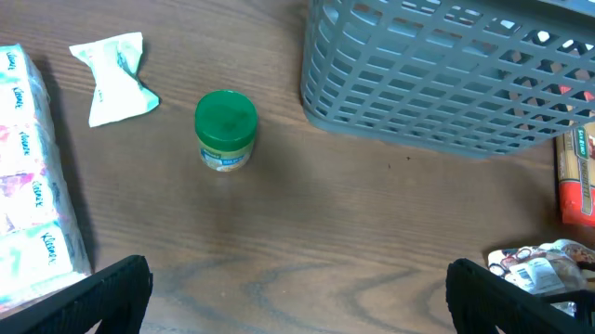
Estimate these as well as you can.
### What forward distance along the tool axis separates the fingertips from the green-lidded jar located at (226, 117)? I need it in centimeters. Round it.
Approximately 24 centimeters.

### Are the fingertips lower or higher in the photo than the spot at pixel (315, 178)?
Lower.

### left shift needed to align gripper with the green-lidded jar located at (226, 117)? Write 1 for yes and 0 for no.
1

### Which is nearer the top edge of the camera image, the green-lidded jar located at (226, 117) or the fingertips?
The green-lidded jar located at (226, 117).

